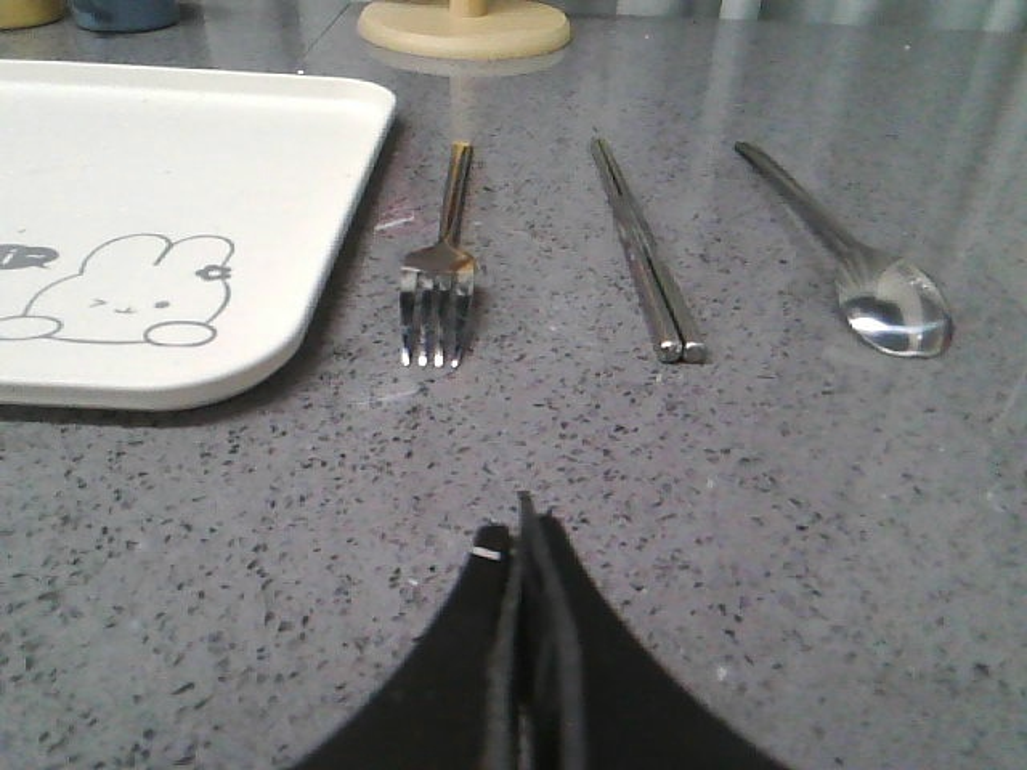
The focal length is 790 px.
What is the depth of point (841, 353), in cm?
24.8
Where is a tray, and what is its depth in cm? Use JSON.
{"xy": [162, 225], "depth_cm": 29.6}
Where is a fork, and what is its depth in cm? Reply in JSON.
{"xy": [437, 273], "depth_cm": 24.0}
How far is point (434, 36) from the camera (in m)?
0.507
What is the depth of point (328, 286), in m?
0.268
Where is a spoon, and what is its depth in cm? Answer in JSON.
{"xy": [867, 273], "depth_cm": 28.0}
